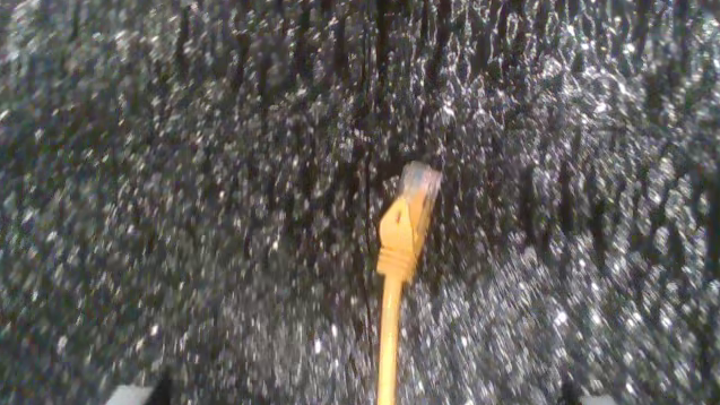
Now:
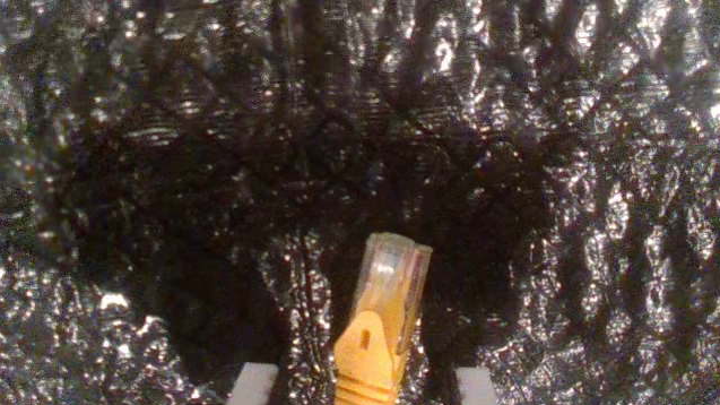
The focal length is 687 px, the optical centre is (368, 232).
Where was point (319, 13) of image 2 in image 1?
[389, 38]
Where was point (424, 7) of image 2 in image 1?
[445, 39]
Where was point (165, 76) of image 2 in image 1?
[307, 66]
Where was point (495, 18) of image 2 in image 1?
[483, 47]
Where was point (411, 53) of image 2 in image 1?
[437, 63]
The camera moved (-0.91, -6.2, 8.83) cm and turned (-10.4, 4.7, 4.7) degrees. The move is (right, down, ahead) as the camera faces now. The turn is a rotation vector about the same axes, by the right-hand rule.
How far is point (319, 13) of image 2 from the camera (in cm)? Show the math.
Same point in image 1: (389, 38)
Lens distortion: small
Corrected for the turn = (389, 38) rotated by (10.4, -4.7, -4.7) degrees = (309, -105)
Disparity in y = -105 - 13 = -118 px
Pixels from centre = -105 - 232 = -337 px
Depth = (focal length * move down - pixels from centre * move ahead) / disparity = (687 * (-6.2) - (-337) * 8.83) / (-118) = (-4259.4 - (-2975.71)) / (-118) = -1283.69 / (-118) = 10.9 cm
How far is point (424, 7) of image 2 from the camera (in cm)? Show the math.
Same point in image 1: (445, 39)
Lens distortion: small
Corrected for the turn = (445, 39) rotated by (10.4, -4.7, -4.7) degrees = (369, -107)
Disparity in y = -107 - 7 = -114 px
Pixels from centre = -107 - 232 = -339 px
Depth = (focal length * move down - pixels from centre * move ahead) / disparity = (687 * (-6.2) - (-339) * 8.83) / (-114) = (-4259.4 - (-2993.37)) / (-114) = -1266.03 / (-114) = 11.1 cm
